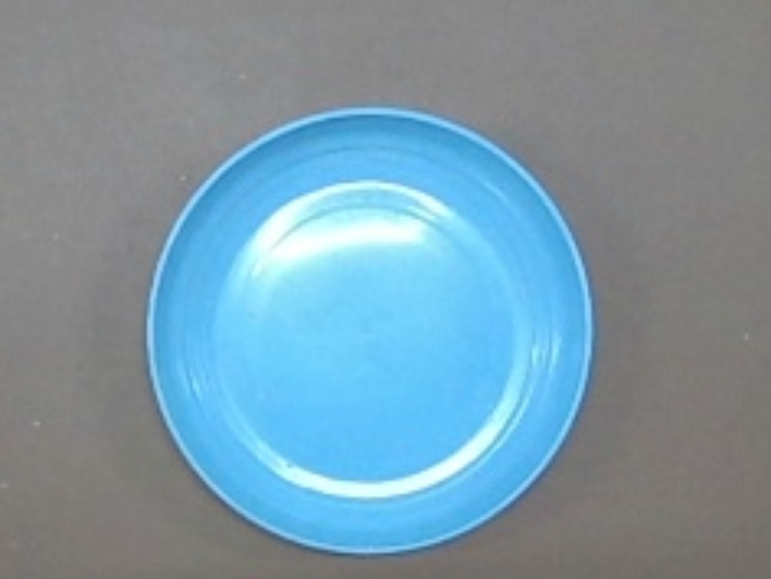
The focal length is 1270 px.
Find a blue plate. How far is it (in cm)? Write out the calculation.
Location: (370, 305)
Opposite edges: (213, 489), (528, 174)
Span in pixels = √((528 − 213)² + (489 − 174)²) = 445 px
Real span ≈ 19.9 cm
Distance = focal length × real span / span in pixels = 1270 × 19.9 / 445 = 56.8 cm
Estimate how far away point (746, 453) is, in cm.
59.5
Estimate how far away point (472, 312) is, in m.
0.581
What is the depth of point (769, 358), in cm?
59.1
